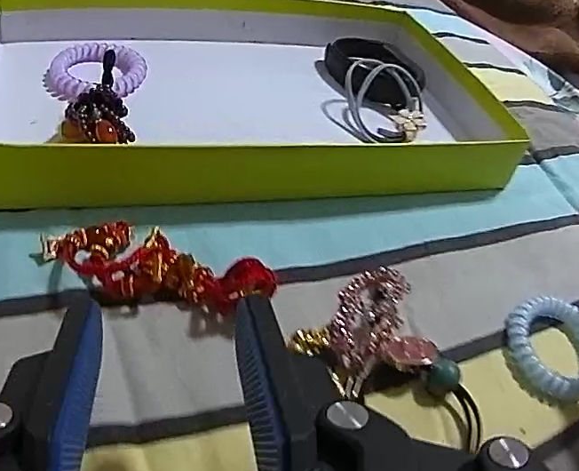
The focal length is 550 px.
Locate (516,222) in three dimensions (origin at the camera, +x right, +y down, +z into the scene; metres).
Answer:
(0.123, -0.004, 0.278)

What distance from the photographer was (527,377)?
20.4 cm

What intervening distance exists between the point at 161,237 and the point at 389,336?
9.1 cm

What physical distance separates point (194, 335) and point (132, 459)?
50 mm

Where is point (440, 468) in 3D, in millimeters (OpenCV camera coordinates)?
(26, 37, 80)

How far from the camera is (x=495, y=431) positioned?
186mm

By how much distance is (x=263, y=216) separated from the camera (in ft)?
0.762

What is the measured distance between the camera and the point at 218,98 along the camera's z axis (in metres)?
0.284

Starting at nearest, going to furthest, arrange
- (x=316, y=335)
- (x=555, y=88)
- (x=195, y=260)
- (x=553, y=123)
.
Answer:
(x=316, y=335)
(x=195, y=260)
(x=553, y=123)
(x=555, y=88)

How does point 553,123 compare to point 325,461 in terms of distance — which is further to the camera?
point 553,123

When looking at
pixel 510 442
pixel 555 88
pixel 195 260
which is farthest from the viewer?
pixel 555 88

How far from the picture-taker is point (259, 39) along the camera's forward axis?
340 mm

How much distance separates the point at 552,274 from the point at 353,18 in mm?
214

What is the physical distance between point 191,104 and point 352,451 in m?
0.227

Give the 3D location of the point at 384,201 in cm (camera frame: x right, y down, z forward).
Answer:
(4.6, -1.5, 26.1)

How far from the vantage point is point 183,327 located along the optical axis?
18.4 centimetres

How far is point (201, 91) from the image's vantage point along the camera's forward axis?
0.285 meters

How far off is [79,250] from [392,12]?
0.282m

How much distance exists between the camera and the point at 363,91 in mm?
296

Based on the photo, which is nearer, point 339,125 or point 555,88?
point 339,125

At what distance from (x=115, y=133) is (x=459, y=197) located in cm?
17.6

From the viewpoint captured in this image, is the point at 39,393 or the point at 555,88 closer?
the point at 39,393

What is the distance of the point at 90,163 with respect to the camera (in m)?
0.190
